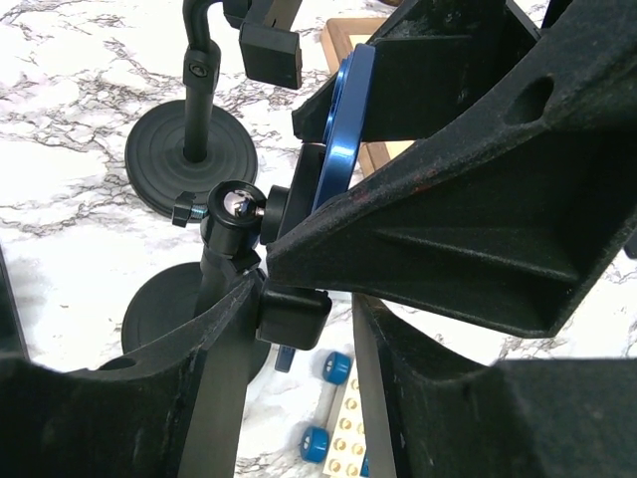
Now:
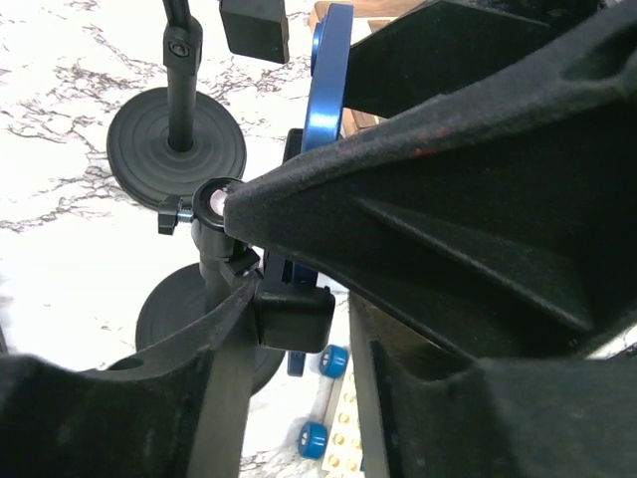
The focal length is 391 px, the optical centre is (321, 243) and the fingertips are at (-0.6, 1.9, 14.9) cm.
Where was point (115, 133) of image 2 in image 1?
[133, 144]
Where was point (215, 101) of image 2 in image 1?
[229, 113]
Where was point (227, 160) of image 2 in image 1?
[239, 171]
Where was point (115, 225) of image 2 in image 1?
[131, 231]
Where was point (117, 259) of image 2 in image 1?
[131, 263]
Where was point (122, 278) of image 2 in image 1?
[135, 281]
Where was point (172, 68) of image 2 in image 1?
[191, 86]
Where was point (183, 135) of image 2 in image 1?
[198, 147]
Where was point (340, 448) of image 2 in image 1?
[341, 453]
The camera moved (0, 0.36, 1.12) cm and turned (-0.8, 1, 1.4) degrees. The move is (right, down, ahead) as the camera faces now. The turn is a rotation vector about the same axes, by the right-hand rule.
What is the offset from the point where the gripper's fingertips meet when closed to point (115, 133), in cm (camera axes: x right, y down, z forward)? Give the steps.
Match in image 1: (133, 144)
Lens distortion: small
With the camera's turn undone = (133, 144) rotated by (0.8, -1, -1.4) degrees = (121, 142)
Shift in y = 142 − 133 = 9 px, too small to triangulate
Estimated depth ≈ 30.7 cm
Right of the camera = (x − centre x) × depth / focal length = (115 − 321) × 30.7 / 391 = -16.2 cm
Down from the camera = (y − centre y) × depth / focal length = (133 − 243) × 30.7 / 391 = -8.6 cm
From the fingertips = (right, down, depth) − fingertips = (-16.2, -8.6, 30.7) − (-0.6, 1.9, 14.9) = (-15.6, -10.5, 15.8) cm
If I closed now, would that point be between the fingertips? no
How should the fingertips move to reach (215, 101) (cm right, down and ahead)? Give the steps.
Match in image 1: (229, 113)
Lens distortion: small
With the camera's turn undone = (229, 113) rotated by (0.8, -1, -1.4) degrees = (218, 109)
Shift in y = 109 − 101 = 8 px, too small to triangulate
Estimated depth ≈ 34.3 cm
Right of the camera = (x − centre x) × depth / focal length = (215 − 321) × 34.3 / 391 = -9.3 cm
Down from the camera = (y − centre y) × depth / focal length = (101 − 243) × 34.3 / 391 = -12.5 cm
From the fingertips = (right, down, depth) − fingertips = (-9.3, -12.5, 34.3) − (-0.6, 1.9, 14.9) = (-8.7, -14.4, 19.4) cm
If I closed now, would that point be between the fingertips? no
